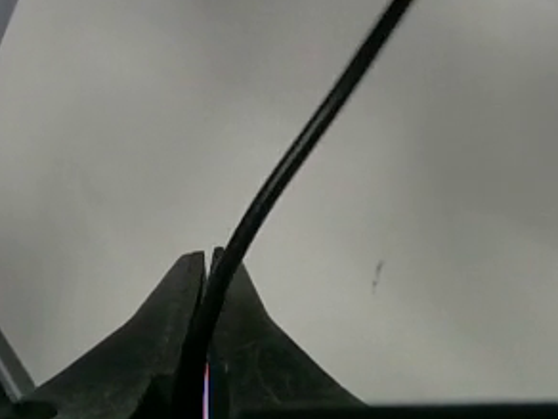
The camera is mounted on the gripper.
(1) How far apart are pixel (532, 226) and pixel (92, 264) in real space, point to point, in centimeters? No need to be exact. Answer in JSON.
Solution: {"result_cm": 27}
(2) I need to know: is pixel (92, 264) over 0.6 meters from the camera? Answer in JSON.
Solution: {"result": false}
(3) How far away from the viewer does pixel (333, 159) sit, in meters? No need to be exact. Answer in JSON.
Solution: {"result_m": 0.34}
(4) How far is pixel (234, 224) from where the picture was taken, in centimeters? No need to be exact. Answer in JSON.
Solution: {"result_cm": 38}
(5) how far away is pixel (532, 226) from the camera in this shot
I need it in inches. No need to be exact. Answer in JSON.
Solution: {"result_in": 11}
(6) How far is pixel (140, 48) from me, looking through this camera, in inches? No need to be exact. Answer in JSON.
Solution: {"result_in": 18}
